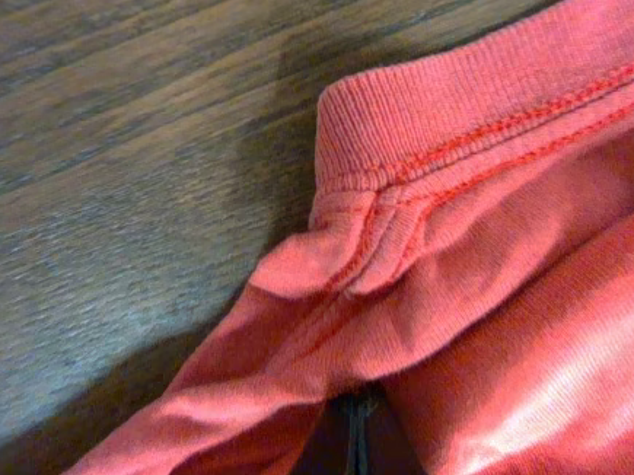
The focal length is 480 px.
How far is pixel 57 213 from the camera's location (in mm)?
94

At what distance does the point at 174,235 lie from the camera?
0.095 meters

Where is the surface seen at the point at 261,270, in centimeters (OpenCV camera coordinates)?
(-1.0, 0.6, 9.2)

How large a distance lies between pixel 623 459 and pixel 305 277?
76 millimetres

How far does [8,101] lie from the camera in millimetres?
87

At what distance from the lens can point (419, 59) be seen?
8.5 cm

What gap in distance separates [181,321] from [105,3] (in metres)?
0.060

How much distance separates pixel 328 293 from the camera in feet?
0.298

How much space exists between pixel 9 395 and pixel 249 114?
7.9 cm

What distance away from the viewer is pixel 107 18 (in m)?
0.083

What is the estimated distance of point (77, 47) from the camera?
0.085 metres

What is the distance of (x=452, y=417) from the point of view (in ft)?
0.276

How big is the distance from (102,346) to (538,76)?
10.1 cm

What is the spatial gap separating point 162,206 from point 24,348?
4.3 centimetres

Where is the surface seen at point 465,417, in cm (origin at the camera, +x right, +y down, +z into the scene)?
(2.7, 3.3, 8.3)

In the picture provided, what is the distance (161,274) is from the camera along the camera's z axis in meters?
0.098

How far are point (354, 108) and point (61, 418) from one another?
0.299 feet

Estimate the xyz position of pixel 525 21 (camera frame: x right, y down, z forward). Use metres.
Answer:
(0.037, -0.038, 0.079)
